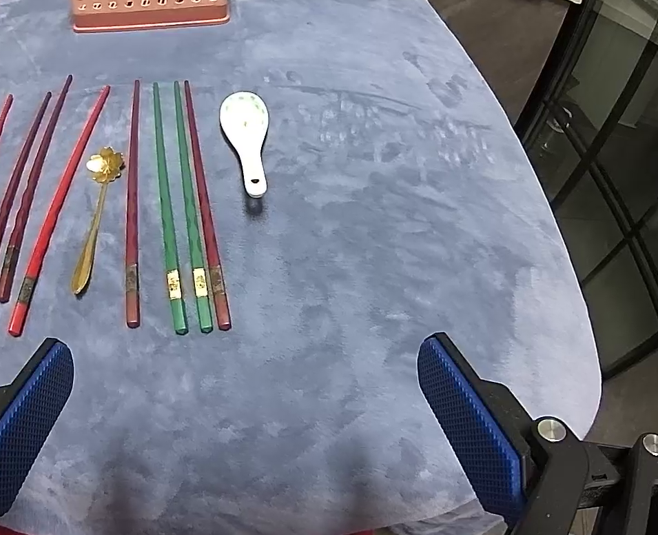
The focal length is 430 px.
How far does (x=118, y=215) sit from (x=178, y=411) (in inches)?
5.48

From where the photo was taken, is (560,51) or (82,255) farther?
(560,51)

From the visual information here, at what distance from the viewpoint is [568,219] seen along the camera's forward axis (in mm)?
1119

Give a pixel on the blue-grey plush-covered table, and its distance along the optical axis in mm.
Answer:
(382, 209), 304 mm

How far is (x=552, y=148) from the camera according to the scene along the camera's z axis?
1209 mm

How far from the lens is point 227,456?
0.197m

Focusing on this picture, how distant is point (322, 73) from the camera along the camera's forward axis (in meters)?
0.386

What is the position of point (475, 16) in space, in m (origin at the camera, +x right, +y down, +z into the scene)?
(0.381, -0.576, 0.856)

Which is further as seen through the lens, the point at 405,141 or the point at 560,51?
the point at 560,51

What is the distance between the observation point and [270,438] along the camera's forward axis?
0.207 m

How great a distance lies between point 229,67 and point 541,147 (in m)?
1.236

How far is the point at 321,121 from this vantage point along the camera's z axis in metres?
0.344

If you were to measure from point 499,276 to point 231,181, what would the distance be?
0.204m

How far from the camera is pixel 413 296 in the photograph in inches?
10.63

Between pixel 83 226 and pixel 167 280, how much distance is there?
0.248 ft

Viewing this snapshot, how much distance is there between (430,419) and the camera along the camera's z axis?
0.228 meters

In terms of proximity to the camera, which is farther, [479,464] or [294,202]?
[294,202]

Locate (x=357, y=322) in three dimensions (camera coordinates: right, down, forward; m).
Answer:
(0.018, 0.033, 0.253)
